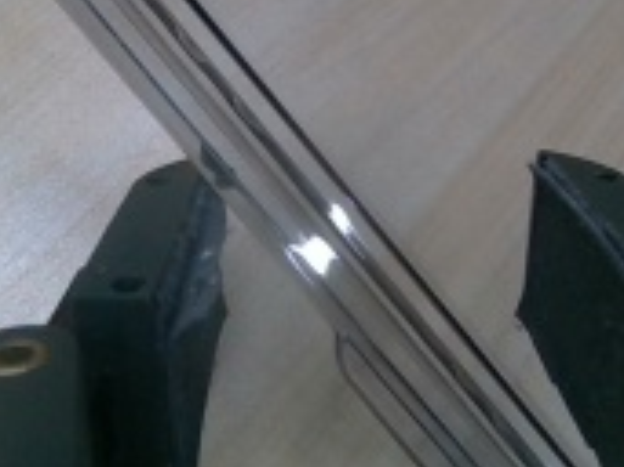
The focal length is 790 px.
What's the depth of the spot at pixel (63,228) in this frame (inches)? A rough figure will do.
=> Maybe 5 in.
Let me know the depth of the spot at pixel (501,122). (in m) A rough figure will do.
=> 0.15 m, roughly.
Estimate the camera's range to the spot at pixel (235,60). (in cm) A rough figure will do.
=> It's 14 cm away.
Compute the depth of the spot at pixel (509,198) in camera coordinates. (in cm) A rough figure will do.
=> The camera is 14 cm from the spot at pixel (509,198).
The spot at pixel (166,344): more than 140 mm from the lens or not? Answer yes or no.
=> No
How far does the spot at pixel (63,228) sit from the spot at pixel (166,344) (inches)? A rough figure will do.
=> Estimated: 2 in.
